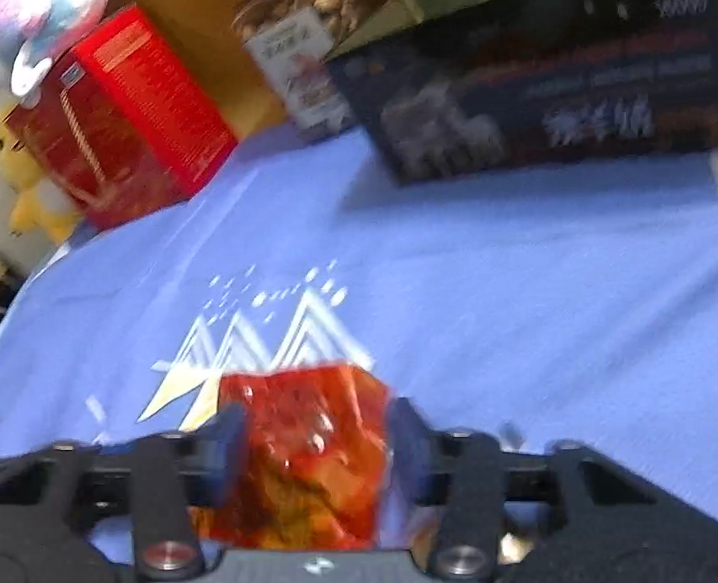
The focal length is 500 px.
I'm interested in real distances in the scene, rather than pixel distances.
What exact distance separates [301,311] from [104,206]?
0.396 m

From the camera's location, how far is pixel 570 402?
0.137 m

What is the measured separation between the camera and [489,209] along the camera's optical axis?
0.221 metres

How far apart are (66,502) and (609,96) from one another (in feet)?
0.723

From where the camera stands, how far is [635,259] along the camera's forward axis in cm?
15.5

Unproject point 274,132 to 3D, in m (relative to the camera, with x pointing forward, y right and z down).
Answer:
(0.469, -0.081, -0.157)

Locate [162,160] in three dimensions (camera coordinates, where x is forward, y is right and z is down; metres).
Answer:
(0.437, -0.185, -0.127)

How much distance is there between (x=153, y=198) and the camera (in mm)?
480

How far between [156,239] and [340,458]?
34.6cm

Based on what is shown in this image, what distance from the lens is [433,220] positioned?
23.6 cm

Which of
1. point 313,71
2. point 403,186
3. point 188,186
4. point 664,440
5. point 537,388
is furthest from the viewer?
point 188,186

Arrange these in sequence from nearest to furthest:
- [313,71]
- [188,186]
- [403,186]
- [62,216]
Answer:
[403,186], [313,71], [188,186], [62,216]

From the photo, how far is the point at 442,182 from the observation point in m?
0.259

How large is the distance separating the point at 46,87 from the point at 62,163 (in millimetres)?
104

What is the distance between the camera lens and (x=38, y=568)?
0.045 meters

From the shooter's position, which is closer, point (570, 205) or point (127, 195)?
point (570, 205)

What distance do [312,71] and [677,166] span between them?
0.889ft

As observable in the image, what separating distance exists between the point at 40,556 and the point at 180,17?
0.530 metres

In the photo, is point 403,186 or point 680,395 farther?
point 403,186

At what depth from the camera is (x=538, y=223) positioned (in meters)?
0.196

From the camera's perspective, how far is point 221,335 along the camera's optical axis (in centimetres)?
25.8

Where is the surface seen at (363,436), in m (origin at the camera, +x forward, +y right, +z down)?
(0.132, 0.002, 0.040)

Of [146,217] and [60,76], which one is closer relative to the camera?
[60,76]
